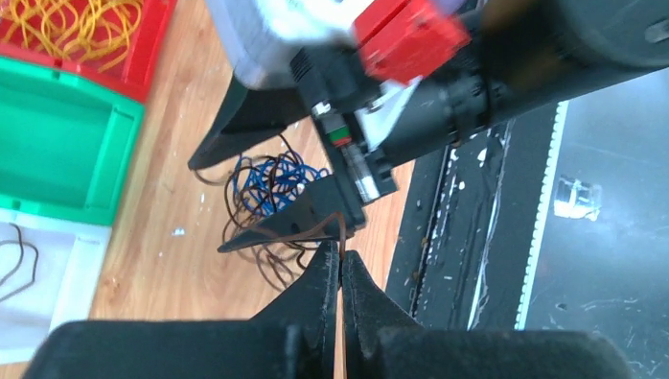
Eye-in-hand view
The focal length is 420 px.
How far is pixel column 238, row 290 from where the picture was taken? Roughly is fine. Reply in plain English. The scene depth at pixel column 238, row 290 is 0.43 m.
Find which of pixel column 504, row 190 and pixel column 386, row 165 lies farther from the camera. Reply in plain English. Between pixel column 504, row 190 and pixel column 386, row 165, the greater distance from the camera belongs to pixel column 504, row 190.
For my depth test, please say which of pixel column 406, row 71 and pixel column 492, row 132 is the farther object. Reply in plain English. Of pixel column 406, row 71 and pixel column 492, row 132, the more remote from the camera is pixel column 492, row 132.
How far would I have to move to get from pixel column 160, row 135 to pixel column 504, row 190 in a straight line? Roughly is fine. Reply in plain English. Pixel column 160, row 135 and pixel column 504, row 190 sit about 0.38 m from each other.
How far apart are pixel column 386, row 165 and pixel column 238, row 290 in real space, point to point? Roughly is fine. Reply in plain English. Straight-line distance, pixel column 386, row 165 to pixel column 238, row 290: 0.31 m.
